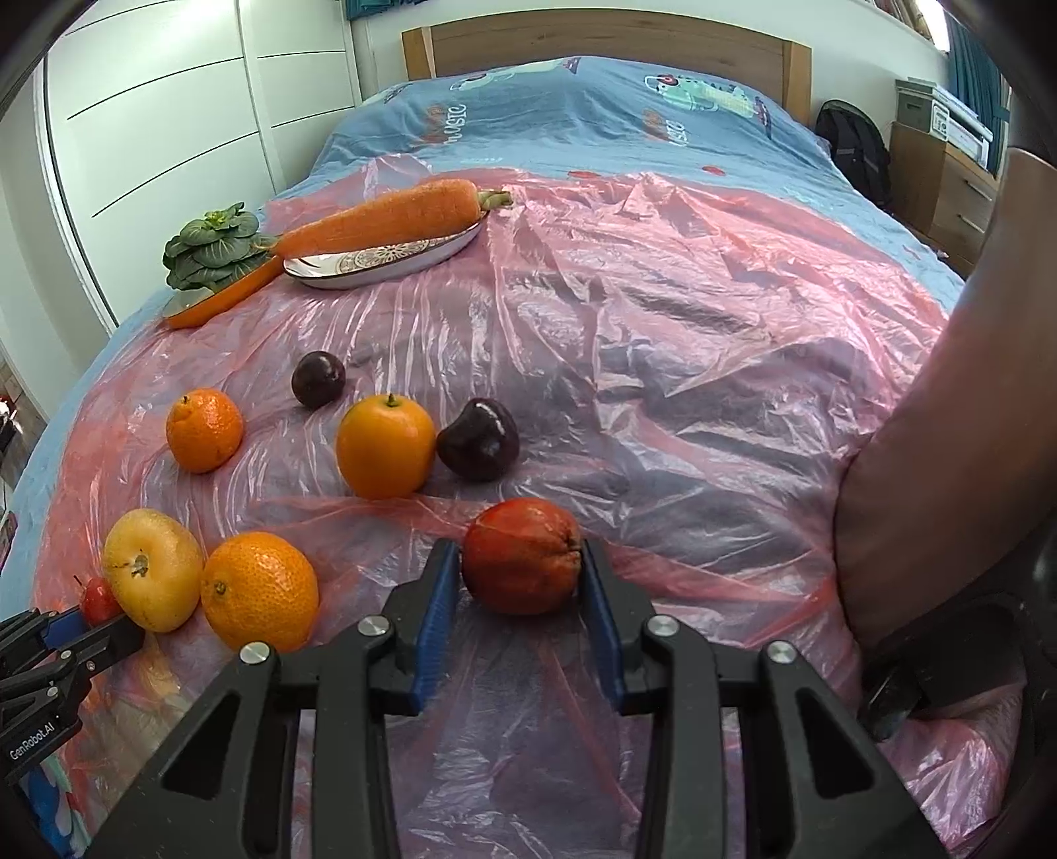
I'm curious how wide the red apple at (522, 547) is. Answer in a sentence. That'd be about 3 centimetres.
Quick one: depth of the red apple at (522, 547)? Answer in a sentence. That's 10 centimetres.
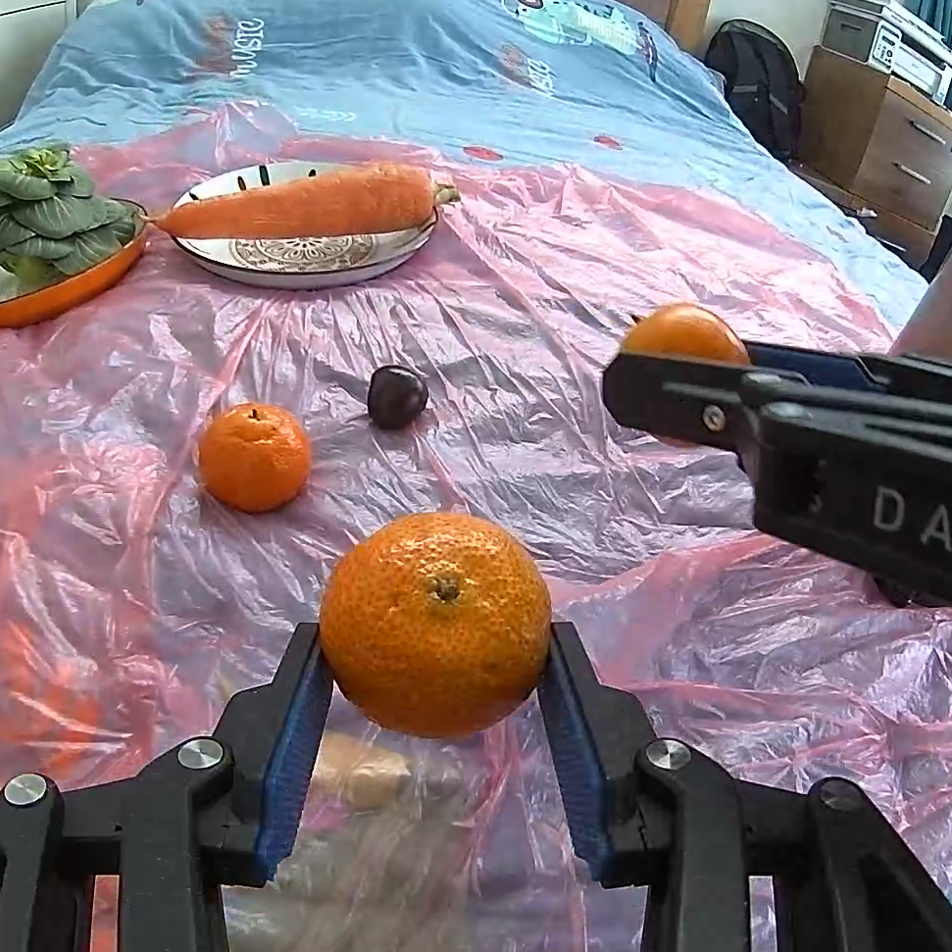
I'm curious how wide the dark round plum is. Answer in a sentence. That'd be about 3 centimetres.
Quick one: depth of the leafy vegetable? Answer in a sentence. That's 30 centimetres.
